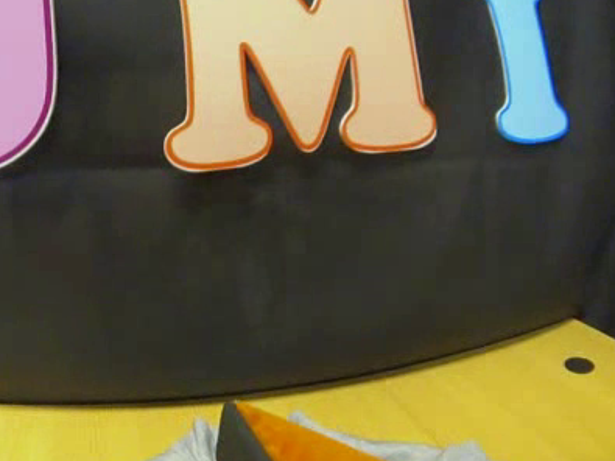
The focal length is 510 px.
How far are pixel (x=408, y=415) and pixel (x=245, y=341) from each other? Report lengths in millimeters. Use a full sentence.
The 3D distance between pixel (x=408, y=415) and pixel (x=245, y=341) comes to 237 millimetres.
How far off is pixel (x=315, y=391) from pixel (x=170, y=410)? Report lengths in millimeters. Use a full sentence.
The distance of pixel (x=170, y=410) from pixel (x=315, y=391) is about 186 millimetres.
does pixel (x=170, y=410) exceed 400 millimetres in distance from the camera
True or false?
True.
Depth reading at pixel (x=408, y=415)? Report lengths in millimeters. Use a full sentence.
The distance between the lens and pixel (x=408, y=415) is 581 millimetres.
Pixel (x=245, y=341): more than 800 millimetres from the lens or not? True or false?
False.
